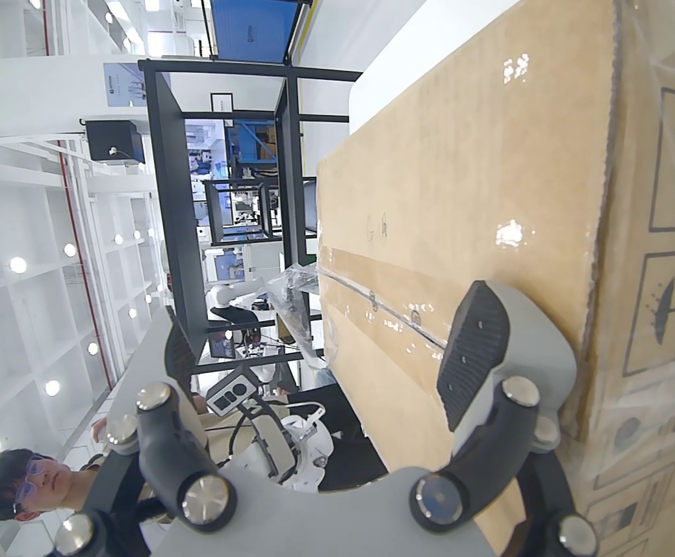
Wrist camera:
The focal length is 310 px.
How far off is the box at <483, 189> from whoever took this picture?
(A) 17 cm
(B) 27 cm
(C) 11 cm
C
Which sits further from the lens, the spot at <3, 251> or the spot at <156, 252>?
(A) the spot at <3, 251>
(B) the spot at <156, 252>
B
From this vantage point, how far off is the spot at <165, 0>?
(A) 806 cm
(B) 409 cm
B
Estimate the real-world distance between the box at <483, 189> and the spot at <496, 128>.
2 cm.
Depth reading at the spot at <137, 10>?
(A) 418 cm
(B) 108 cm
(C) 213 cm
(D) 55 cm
A
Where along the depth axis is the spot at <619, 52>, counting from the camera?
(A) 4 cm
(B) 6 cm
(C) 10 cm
B
